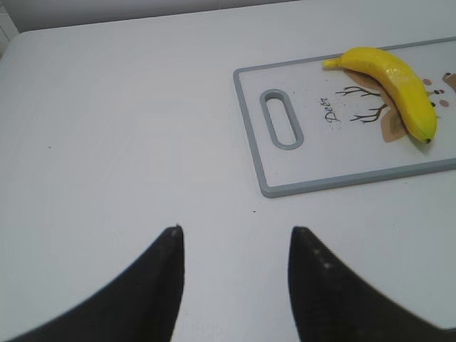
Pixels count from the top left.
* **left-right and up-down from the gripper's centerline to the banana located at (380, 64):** 19.6 cm right; 2.8 cm up
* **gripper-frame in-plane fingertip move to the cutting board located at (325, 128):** 11.6 cm right; 4.5 cm down
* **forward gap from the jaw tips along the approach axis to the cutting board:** 32.9 cm
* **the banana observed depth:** 46.8 cm
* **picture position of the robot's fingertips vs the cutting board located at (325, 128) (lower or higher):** lower
